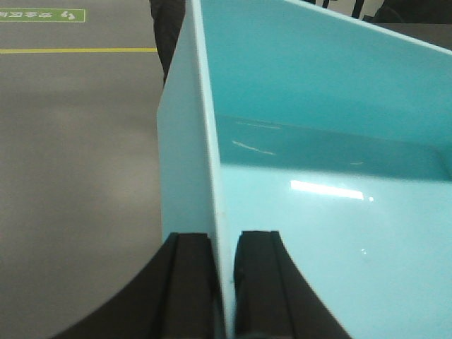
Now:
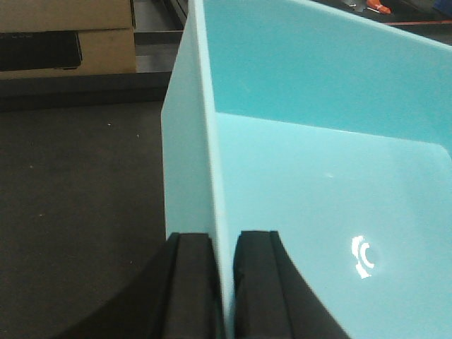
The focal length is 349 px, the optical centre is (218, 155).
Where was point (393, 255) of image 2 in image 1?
[384, 252]
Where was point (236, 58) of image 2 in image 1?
[230, 55]
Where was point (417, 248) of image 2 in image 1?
[408, 246]
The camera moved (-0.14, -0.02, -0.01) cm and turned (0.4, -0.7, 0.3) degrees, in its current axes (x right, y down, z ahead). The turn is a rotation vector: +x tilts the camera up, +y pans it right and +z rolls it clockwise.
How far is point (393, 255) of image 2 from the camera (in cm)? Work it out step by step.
Same point in image 1: (384, 252)
Lens distortion: small
With the camera's turn undone = (384, 252) rotated by (-0.4, 0.7, -0.3) degrees = (390, 254)
Shift in x = 390 - 393 = -3 px, too small to triangulate
Estimated depth ≈ 25.8 cm
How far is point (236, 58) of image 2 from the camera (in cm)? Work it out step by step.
Same point in image 1: (230, 55)
Lens distortion: small
With the camera's turn undone = (230, 55) rotated by (-0.4, 0.7, -0.3) degrees = (234, 58)
Shift in x = 234 - 236 = -2 px, too small to triangulate
Estimated depth ≈ 21.2 cm
